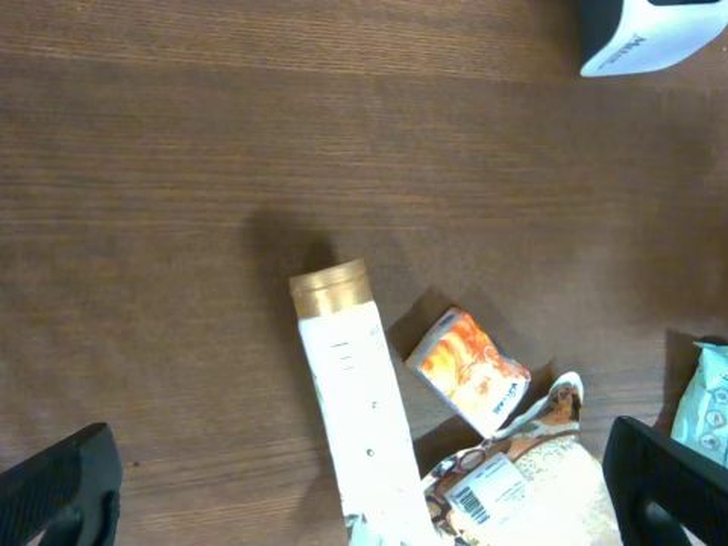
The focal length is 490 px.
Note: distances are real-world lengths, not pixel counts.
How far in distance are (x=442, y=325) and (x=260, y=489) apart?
6.37 inches

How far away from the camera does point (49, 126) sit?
0.950ft

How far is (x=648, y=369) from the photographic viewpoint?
390mm

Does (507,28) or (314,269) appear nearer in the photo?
(314,269)

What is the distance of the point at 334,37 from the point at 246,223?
0.452 ft

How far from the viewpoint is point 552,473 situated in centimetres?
32.4

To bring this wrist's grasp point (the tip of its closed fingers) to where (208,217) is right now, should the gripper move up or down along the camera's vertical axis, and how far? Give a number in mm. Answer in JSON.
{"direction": "up", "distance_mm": 69}

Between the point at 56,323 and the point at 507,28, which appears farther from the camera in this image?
the point at 507,28

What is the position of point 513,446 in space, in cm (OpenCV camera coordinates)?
(10.1, 11.8, 33.3)

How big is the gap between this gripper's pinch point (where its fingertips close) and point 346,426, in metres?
0.209

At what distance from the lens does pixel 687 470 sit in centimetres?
7.5

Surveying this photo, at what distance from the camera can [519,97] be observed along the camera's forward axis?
0.359 meters

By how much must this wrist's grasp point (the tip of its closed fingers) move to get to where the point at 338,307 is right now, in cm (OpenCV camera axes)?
(-1.4, -1.4, 19.3)

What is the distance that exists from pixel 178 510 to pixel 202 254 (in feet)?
0.538

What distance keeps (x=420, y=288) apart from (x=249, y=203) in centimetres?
12.9

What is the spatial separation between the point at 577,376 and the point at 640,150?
0.184m

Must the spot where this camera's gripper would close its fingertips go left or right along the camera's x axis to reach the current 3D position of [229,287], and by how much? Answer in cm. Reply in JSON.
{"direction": "left", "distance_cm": 8.5}

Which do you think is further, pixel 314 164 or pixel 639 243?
pixel 639 243

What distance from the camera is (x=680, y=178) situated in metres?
0.393

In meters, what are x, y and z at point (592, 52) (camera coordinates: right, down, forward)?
(0.163, -0.157, 0.348)

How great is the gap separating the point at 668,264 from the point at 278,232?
1.014 ft

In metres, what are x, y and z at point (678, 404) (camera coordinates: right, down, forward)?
(0.257, 0.107, 0.398)

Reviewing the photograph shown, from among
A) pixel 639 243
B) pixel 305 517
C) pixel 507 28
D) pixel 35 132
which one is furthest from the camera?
pixel 639 243

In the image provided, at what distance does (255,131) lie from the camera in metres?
0.317

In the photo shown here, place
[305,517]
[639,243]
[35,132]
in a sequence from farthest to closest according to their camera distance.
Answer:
[639,243] → [305,517] → [35,132]

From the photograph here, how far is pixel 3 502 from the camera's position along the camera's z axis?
0.065 meters

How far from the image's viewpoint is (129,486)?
30.5cm
